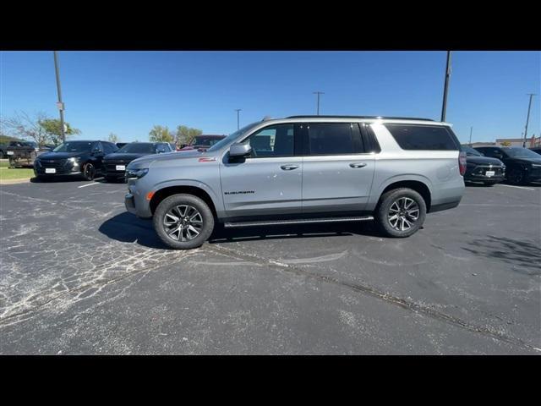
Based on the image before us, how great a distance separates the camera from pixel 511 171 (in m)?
11.7

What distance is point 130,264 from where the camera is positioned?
3.51 metres

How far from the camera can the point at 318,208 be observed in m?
4.23

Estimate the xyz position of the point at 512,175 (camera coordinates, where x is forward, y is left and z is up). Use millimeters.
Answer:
(11695, -10910, 1238)

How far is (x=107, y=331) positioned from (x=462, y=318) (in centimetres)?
319

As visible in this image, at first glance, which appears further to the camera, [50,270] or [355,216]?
[355,216]

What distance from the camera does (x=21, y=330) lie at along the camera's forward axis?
2215mm

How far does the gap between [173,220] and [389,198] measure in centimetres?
356

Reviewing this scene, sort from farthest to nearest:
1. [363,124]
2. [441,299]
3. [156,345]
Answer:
[363,124] → [441,299] → [156,345]

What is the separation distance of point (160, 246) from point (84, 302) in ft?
5.13

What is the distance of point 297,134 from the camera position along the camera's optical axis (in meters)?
4.14

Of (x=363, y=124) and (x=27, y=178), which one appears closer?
(x=363, y=124)

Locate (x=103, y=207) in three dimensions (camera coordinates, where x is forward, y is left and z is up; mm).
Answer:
(6543, 4207, -117)

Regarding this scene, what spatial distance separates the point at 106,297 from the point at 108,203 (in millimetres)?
5081

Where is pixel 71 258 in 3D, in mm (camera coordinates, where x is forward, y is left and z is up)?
(3682, 2823, -785)

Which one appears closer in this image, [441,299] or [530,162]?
[441,299]

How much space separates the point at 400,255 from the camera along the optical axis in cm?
387

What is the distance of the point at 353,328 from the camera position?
7.43 ft

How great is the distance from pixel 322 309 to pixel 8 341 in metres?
2.64

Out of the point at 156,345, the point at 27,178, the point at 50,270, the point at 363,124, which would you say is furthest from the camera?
the point at 27,178

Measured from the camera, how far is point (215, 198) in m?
3.95

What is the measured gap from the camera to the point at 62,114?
15.4 metres

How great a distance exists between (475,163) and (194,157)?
11548mm
